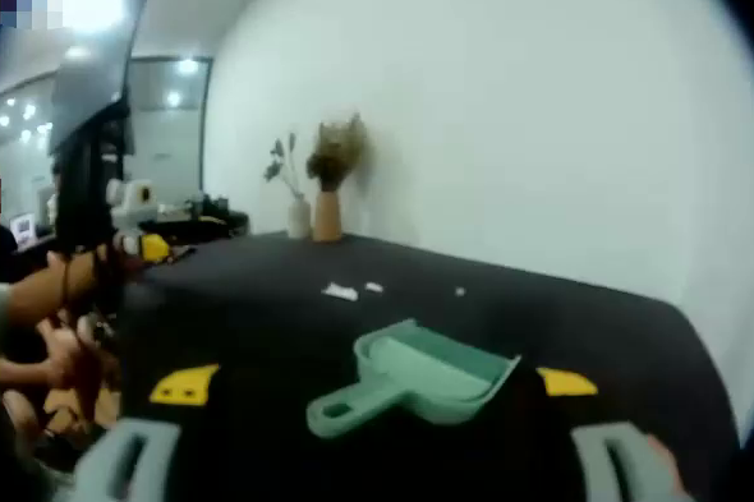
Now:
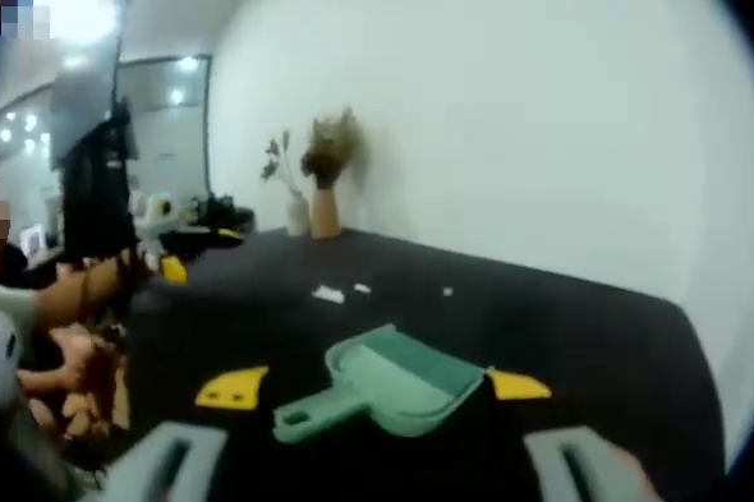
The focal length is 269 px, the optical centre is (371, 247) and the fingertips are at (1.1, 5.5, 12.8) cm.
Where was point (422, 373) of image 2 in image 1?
[455, 362]
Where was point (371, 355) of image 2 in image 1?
[400, 347]
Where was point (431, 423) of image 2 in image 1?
[471, 409]
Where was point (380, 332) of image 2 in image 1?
[402, 326]
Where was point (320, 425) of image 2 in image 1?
[363, 416]
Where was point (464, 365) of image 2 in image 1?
[491, 356]
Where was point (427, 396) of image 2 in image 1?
[465, 383]
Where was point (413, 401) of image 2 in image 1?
[455, 388]
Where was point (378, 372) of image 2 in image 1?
[412, 362]
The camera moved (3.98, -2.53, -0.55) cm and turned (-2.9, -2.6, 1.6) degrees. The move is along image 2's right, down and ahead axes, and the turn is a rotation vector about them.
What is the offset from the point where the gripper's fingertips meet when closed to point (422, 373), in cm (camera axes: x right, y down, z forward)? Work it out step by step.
In image 1: (455, 362)
Lens distortion: small
With the camera's turn undone = (455, 362) rotated by (2.9, 2.6, -1.6) degrees = (470, 345)
Disparity in x = 470 - 422 = 48 px
Pixels from centre = 470 - 371 = 99 px
Depth = (focal length · move right - pixels from centre · move ahead) / disparity = (269 · 3.98 - 99 · (-0.55)) / 48 = (1070.62 - (-54.45)) / 48 = 1125.07 / 48 = 23.4 cm
Right of the camera ≈ 4.9 cm
Down from the camera ≈ 12.1 cm
Offset = (right, down, depth) - fingertips = (4.9, 12.1, 23.4) - (1.1, 5.5, 12.8) = (3.8, 6.6, 10.6) cm
Between the fingers? no
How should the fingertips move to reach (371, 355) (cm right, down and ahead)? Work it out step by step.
In image 1: (400, 347)
Lens distortion: small
With the camera's turn undone = (400, 347) rotated by (2.9, 2.6, -1.6) degrees = (414, 331)
Disparity in x = 414 - 371 = 43 px
Pixels from centre = 414 - 371 = 43 px
Depth = (focal length · move right - pixels from centre · move ahead) / disparity = (269 · 3.98 - 43 · (-0.55)) / 43 = (1070.62 - (-23.65)) / 43 = 1094.27 / 43 = 25.4 cm
Right of the camera ≈ -0.1 cm
Down from the camera ≈ 10.8 cm
Offset = (right, down, depth) - fingertips = (-0.1, 10.8, 25.4) - (1.1, 5.5, 12.8) = (-1.2, 5.3, 12.6) cm
Between the fingers? no
